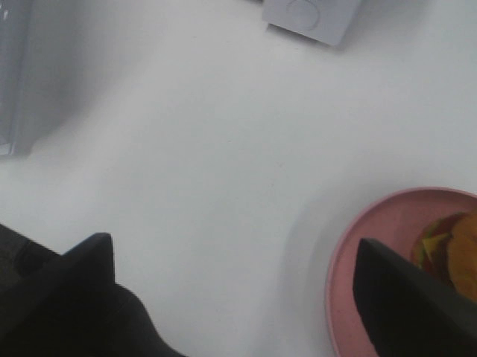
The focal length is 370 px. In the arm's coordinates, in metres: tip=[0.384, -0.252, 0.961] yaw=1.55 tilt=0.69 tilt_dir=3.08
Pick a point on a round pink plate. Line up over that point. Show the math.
Round pink plate: at (395, 222)
Going straight down, the gripper lands at: (230, 292)
Gap right in the image ≈ 0.140 m
Gap up in the image ≈ 0.057 m
Image right, in the arm's axes = (cos(yaw), sin(yaw)) = (cos(1.55), sin(1.55)) = (0.021, 1.000)
Image up, in the arm's axes = (-sin(yaw), cos(yaw)) = (-1.000, 0.021)
Move = gap right × image right + gap up × image up = 0.140 × (0.021, 1.000) + 0.057 × (-1.000, 0.021) = (-0.054, 0.141) m
Target = tip + move = (0.384, -0.252) + (-0.054, 0.141) = (0.330, -0.111) m
Distance to move = √((-0.054)² + 0.141²) = 0.151 m
Lined up already (within 0.02 m)? 0.151 ≥ 0.02, so no
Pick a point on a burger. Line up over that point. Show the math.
Burger: at (456, 250)
Going straight down, the gripper lands at: (230, 292)
Gap right in the image ≈ 0.151 m
Gap up in the image ≈ 0.028 m
Image right, in the arm's axes = (cos(yaw), sin(yaw)) = (cos(1.55), sin(1.55)) = (0.021, 1.000)
Image up, in the arm's axes = (-sin(yaw), cos(yaw)) = (-1.000, 0.021)
Move = gap right × image right + gap up × image up = 0.151 × (0.021, 1.000) + 0.028 × (-1.000, 0.021) = (-0.025, 0.152) m
Target = tip + move = (0.384, -0.252) + (-0.025, 0.152) = (0.359, -0.100) m
Distance to move = √((-0.025)² + 0.152²) = 0.154 m
Lined up already (within 0.02 m)? 0.154 ≥ 0.02, so no
